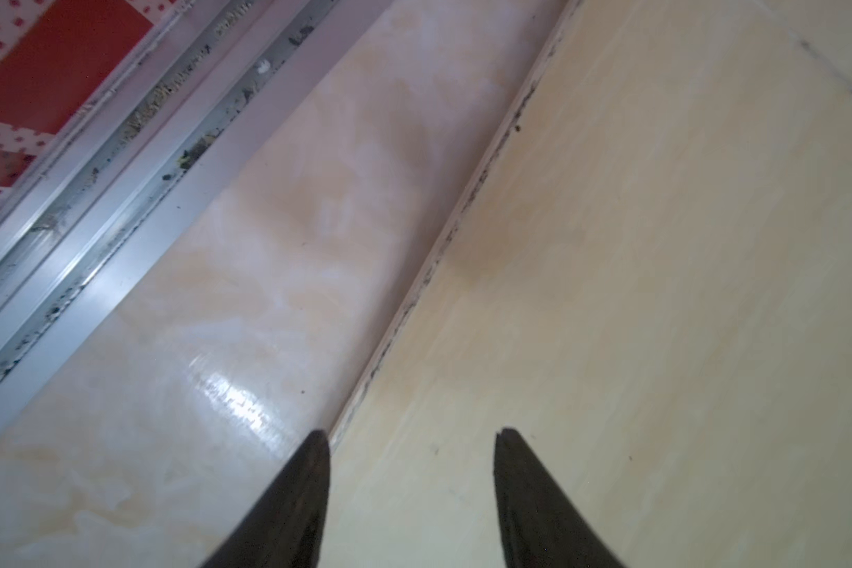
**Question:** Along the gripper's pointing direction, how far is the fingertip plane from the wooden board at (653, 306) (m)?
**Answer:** 0.063

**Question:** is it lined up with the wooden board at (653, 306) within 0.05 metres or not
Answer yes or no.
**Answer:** No

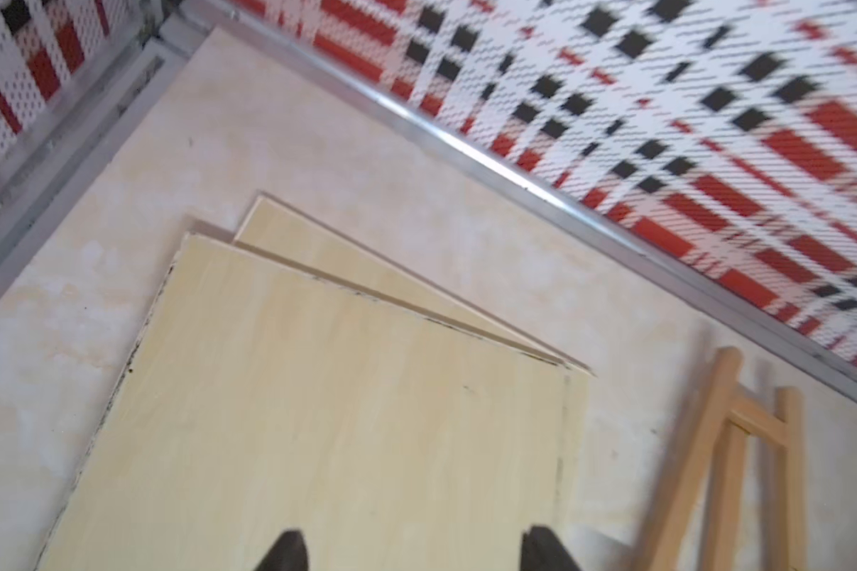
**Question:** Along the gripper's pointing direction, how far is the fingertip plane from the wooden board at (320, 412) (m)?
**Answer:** 0.186

